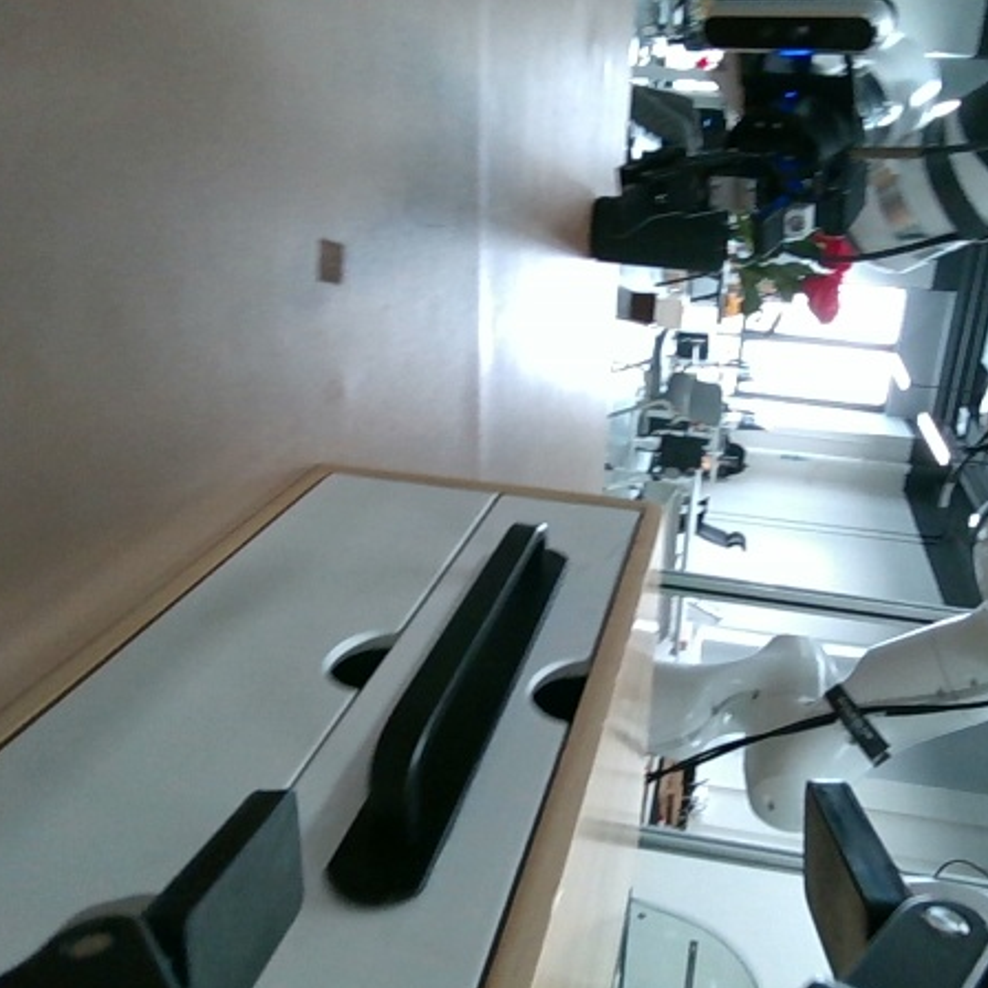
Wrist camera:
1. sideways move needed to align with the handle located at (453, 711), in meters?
Close to 0.045 m to the left.
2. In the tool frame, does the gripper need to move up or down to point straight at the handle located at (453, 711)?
The gripper should go down.
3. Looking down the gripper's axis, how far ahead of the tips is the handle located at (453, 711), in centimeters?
13.1 cm from the fingertips.
